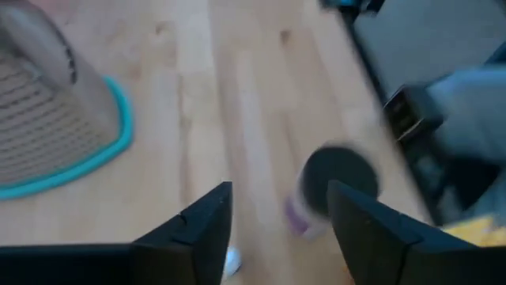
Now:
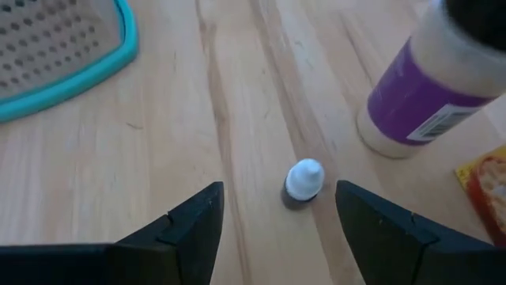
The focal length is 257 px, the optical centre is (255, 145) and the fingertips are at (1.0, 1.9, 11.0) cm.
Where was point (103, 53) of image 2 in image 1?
[103, 146]
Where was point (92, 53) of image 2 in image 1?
[94, 148]
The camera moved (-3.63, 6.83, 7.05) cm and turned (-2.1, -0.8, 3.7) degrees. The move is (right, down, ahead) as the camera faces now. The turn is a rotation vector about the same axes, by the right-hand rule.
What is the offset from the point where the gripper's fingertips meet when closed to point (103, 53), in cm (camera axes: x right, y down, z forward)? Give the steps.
Same point in image 1: (103, 146)
Lens distortion: small
Without the rotation = (103, 146) rotated by (2.1, 0.8, -3.7) degrees = (108, 146)
Disparity in y = 146 - 53 = 93 px
Pixels from centre = 146 - 145 = 1 px
Depth = (focal length * move down - pixels from centre * move ahead) / disparity = (257 * 6.83 - 1 * 7.05) / 93 = (1755.31 - 7.05) / 93 = 1748.26 / 93 = 18.8 cm
Right of the camera = (x - centre x) * depth / focal length = (103 - 255) * 18.8 / 257 = -11.1 cm
Down from the camera = (y - centre y) * depth / focal length = (53 - 145) * 18.8 / 257 = -6.7 cm
From the fingertips = (right, down, depth) - fingertips = (-11.1, -6.7, 18.8) - (1.0, 1.9, 11.0) = (-12.1, -8.6, 7.8) cm
Would the fingertips close on that exact spot? no
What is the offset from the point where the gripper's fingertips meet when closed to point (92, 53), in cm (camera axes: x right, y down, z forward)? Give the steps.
Same point in image 1: (94, 148)
Lens distortion: small
Without the rotation = (94, 148) rotated by (2.1, 0.8, -3.7) degrees = (99, 149)
Disparity in y = 149 - 53 = 96 px
Pixels from centre = 149 - 145 = 4 px
Depth = (focal length * move down - pixels from centre * move ahead) / disparity = (257 * 6.83 - 4 * 7.05) / 96 = (1755.31 - 28.2) / 96 = 1727.11 / 96 = 18.0 cm
Right of the camera = (x - centre x) * depth / focal length = (92 - 255) * 18.0 / 257 = -11.4 cm
Down from the camera = (y - centre y) * depth / focal length = (53 - 145) * 18.0 / 257 = -6.4 cm
From the fingertips = (right, down, depth) - fingertips = (-11.4, -6.4, 18.0) - (1.0, 1.9, 11.0) = (-12.4, -8.3, 7.0) cm
Would the fingertips close on that exact spot? no
